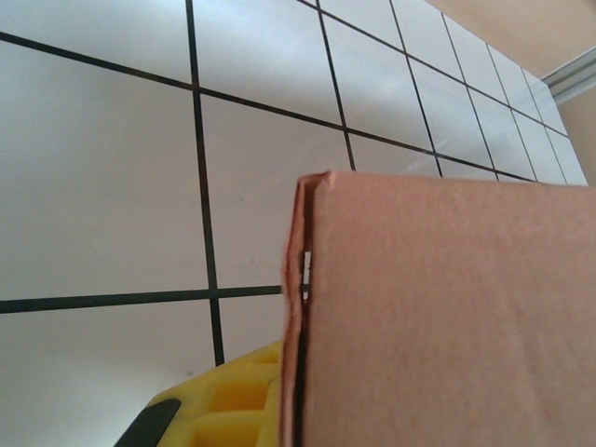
Quick one: how much further out is the surface at (261, 63) than the surface at (189, 62)? In cm, please. Roughly is fine. Digits only.
Answer: 3
What is the depth value of the surface at (544, 142)? In cm, please. Roughly is fine. Digits only.
Answer: 48
Work out which of the surface at (119, 161) and the surface at (242, 400) is closer to the camera.
Answer: surface at (242, 400)
what depth is the surface at (168, 287) at
In cm, please. Roughly is fine. Digits only.
Answer: 14
How far does the surface at (380, 62) lie from the point of view of this shot? In cm, please. Roughly is fine. Digits only.
Answer: 29
Report the point-to-point distance between the surface at (544, 142) and the surface at (242, 400). In cm, please. Roughly is fine. Digits only.
Answer: 55
